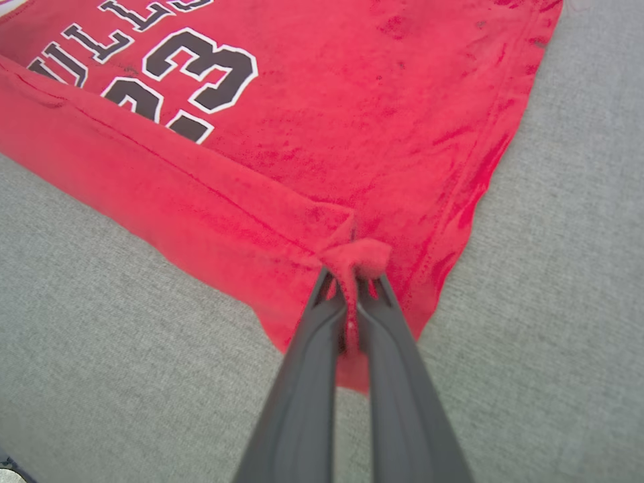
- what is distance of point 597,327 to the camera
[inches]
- The distance from the camera to point 597,327 is 5.2in.
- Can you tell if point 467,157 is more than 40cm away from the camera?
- nope
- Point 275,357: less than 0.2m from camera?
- yep
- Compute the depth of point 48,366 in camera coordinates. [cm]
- The range from the camera to point 48,366 is 16.4cm.
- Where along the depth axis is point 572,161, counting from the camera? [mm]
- The range from the camera to point 572,161 is 161mm.
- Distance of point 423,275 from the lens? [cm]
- The estimated depth of point 423,275 from the camera is 14.5cm.
